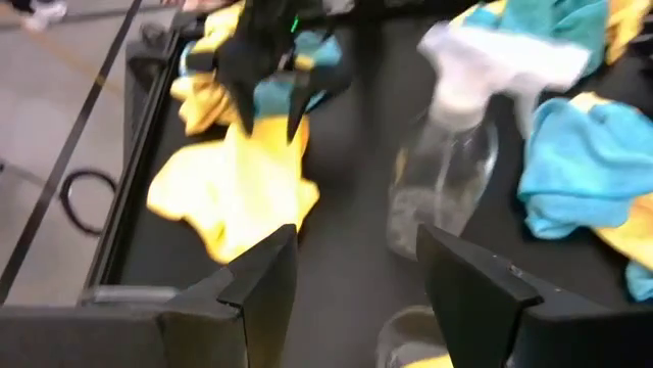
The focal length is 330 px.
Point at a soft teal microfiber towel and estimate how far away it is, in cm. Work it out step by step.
Pixel: (588, 156)
Edge pixels: (585, 113), (585, 225)
Size in pixels = 225 − 113 = 112 px
True size ≈ 12.3 cm
Distance from the camera = focal length × true size / size in pixels = 330 × 12.3 / 112 = 36.2 cm
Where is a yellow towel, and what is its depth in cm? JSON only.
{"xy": [230, 187], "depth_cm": 39.9}
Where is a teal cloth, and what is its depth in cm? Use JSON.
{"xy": [569, 20], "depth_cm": 44.5}
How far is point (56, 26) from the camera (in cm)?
231.6
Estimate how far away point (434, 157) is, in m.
0.230
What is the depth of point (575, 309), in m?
0.056
